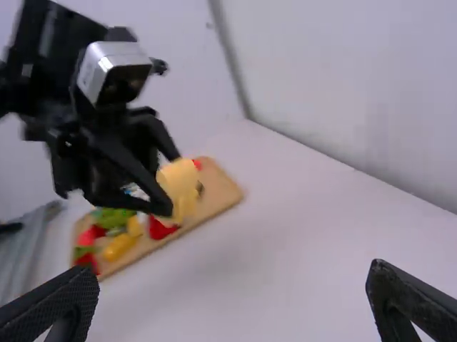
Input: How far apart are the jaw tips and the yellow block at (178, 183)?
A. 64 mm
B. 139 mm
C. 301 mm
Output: B
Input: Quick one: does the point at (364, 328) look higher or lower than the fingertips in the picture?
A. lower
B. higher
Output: A
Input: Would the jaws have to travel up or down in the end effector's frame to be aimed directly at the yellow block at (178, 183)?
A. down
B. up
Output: A
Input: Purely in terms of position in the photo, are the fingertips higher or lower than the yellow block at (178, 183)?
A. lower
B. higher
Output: A
